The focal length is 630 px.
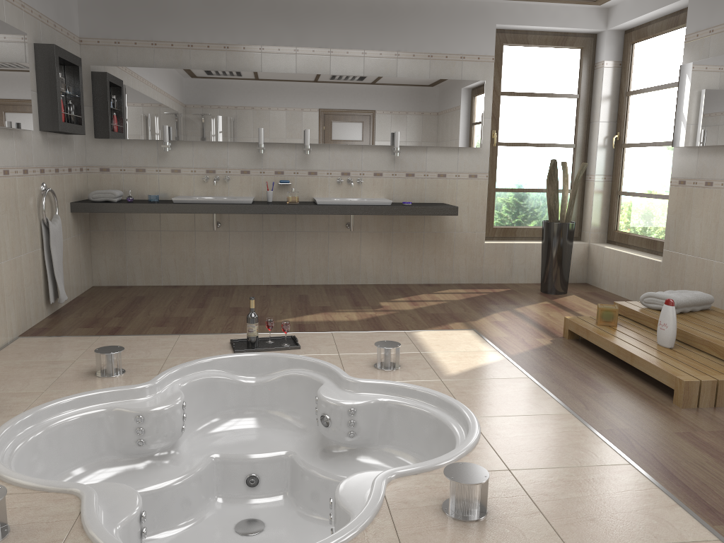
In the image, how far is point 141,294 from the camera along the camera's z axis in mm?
5331

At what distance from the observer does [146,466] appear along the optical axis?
309 cm

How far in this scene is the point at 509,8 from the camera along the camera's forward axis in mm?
5718

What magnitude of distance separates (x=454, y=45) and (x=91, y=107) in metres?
3.25

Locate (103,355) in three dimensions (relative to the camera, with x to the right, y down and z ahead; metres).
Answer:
(-1.35, 0.44, 3.29)

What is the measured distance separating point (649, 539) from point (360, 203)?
3882mm

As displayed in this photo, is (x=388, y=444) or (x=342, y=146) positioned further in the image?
(x=342, y=146)

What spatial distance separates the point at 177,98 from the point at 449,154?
8.13 ft

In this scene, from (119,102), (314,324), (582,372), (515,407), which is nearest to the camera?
(515,407)

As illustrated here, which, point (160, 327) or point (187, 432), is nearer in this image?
point (187, 432)

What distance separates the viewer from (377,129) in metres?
5.66

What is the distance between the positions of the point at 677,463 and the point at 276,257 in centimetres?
403

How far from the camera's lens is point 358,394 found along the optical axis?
3.24 metres

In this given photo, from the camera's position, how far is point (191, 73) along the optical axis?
5.37 meters

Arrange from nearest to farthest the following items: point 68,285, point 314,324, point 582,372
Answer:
point 582,372, point 314,324, point 68,285

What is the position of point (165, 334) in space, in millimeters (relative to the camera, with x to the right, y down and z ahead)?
(-1288, 414, 4103)

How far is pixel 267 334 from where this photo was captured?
164 inches

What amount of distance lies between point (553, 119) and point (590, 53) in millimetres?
705

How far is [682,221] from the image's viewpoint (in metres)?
4.78

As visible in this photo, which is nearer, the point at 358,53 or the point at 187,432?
the point at 187,432

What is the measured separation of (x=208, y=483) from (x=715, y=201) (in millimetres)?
3835

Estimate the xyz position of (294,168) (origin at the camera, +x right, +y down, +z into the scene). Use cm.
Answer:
(-61, -94, 570)

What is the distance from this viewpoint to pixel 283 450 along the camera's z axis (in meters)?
3.37
